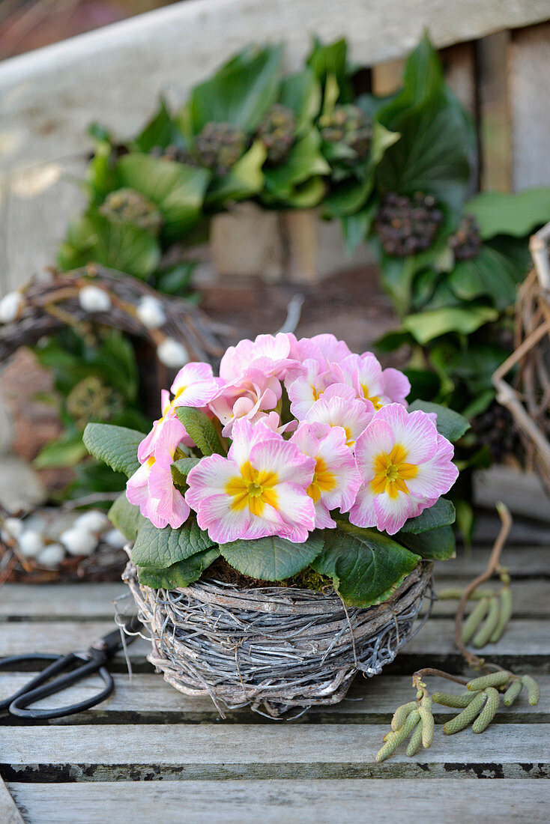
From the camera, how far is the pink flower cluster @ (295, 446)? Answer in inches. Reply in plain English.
It's 18.4 in away.
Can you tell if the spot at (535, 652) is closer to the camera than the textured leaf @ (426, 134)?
Yes
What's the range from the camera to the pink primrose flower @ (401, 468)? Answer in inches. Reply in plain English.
Depth: 19.5 in.
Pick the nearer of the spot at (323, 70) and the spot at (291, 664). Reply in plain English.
The spot at (291, 664) is the nearer one.
